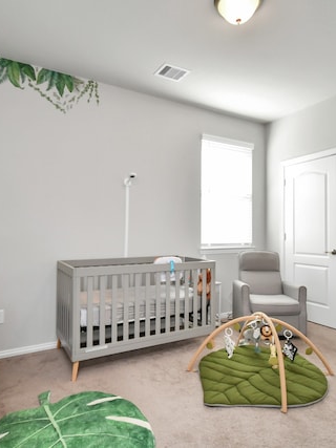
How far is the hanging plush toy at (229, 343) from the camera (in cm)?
218.6
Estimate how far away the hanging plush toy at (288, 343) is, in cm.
216.2
